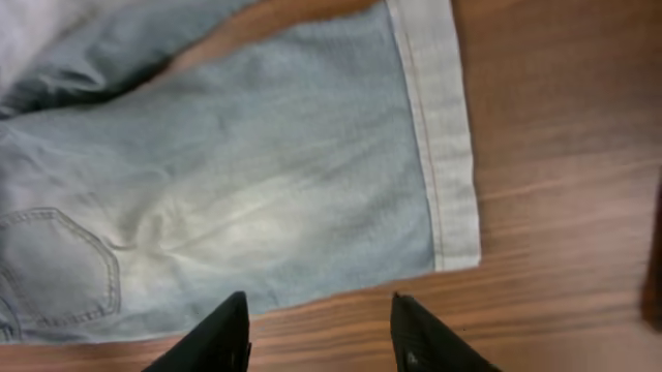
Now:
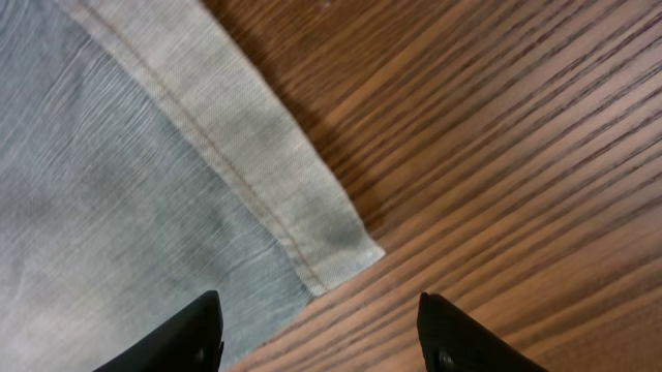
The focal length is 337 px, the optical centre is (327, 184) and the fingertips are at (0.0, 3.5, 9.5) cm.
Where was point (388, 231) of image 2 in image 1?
[488, 253]
